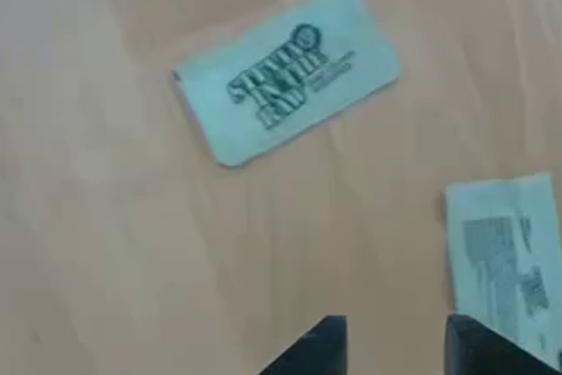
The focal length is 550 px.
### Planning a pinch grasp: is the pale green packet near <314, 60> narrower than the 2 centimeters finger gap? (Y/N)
N

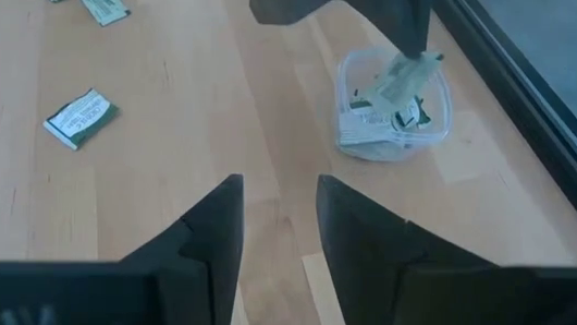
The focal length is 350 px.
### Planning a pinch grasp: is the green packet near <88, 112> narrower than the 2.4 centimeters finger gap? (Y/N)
N

